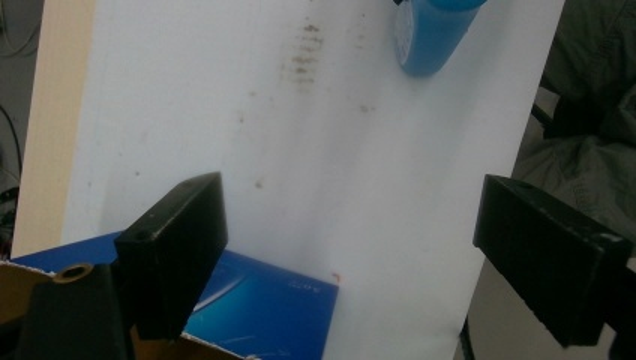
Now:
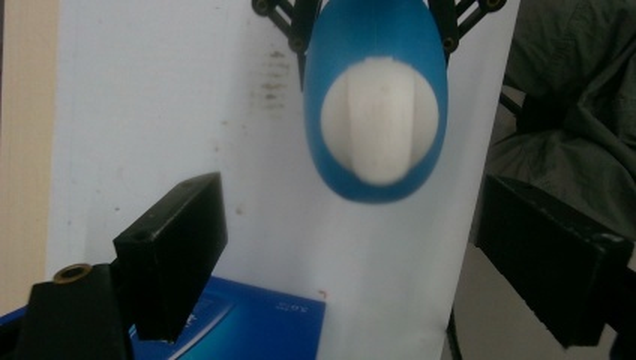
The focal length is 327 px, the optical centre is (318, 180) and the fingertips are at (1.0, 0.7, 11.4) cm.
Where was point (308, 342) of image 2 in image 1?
[319, 321]
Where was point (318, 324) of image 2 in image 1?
[330, 307]
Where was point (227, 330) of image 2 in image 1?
[236, 300]
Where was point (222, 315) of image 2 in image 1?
[233, 285]
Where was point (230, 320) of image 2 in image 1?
[240, 291]
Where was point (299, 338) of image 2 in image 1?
[310, 315]
